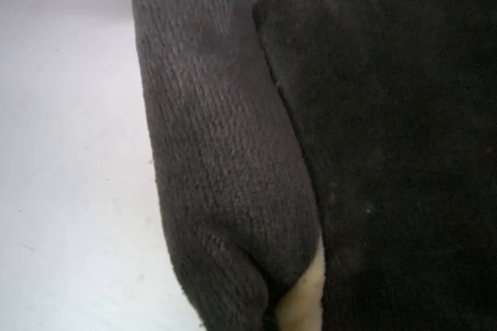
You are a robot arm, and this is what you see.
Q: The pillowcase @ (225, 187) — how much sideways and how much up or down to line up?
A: Left: 0.5 cm, then up: 5.0 cm.
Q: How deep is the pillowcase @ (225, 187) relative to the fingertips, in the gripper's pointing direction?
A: 0.6 cm.
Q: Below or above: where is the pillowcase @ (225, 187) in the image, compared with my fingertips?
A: Above.
